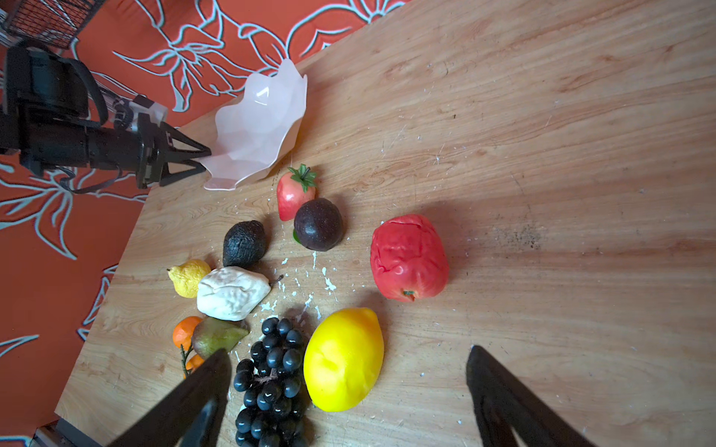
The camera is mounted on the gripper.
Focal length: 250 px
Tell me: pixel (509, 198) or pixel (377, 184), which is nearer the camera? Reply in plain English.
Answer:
I'd say pixel (509, 198).
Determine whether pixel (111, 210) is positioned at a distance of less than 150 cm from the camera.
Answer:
Yes.
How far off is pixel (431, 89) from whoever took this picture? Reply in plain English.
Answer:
It's roughly 35.0 cm from the lens.
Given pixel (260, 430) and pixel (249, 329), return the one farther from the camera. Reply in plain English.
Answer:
Pixel (249, 329) is more distant.
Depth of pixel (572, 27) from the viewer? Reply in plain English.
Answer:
Its depth is about 28.1 cm.
